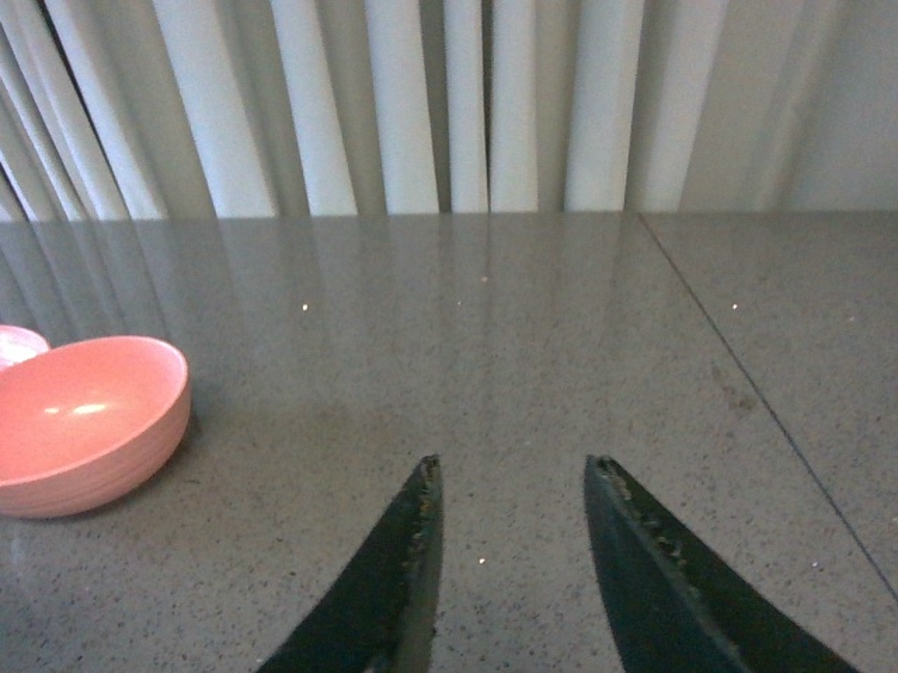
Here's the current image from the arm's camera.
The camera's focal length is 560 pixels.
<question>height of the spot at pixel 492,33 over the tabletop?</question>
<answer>about 20.4 cm</answer>
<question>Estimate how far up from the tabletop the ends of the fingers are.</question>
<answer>about 17.6 cm</answer>
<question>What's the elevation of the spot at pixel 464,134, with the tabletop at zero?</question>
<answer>about 10.1 cm</answer>
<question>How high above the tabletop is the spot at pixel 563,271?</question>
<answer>about 0.0 cm</answer>
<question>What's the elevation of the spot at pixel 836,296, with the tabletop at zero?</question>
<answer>about 0.0 cm</answer>
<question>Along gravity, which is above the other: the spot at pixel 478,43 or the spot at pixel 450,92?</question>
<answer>the spot at pixel 478,43</answer>
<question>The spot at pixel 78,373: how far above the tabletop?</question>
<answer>about 3.1 cm</answer>
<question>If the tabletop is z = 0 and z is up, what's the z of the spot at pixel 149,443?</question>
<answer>about 4.2 cm</answer>
